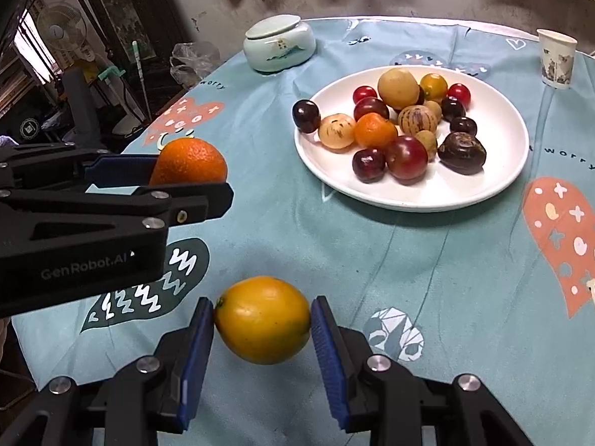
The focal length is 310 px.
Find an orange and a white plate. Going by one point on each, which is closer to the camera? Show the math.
Orange: pixel (186, 158), depth: about 15.0 cm
White plate: pixel (443, 190), depth: about 24.1 cm
Depths: 15.0 < 24.1
Answer: orange
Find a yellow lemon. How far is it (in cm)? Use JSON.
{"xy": [261, 315], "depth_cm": 11.2}
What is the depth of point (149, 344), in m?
0.250
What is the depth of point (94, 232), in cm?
7.4
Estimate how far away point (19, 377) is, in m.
1.144
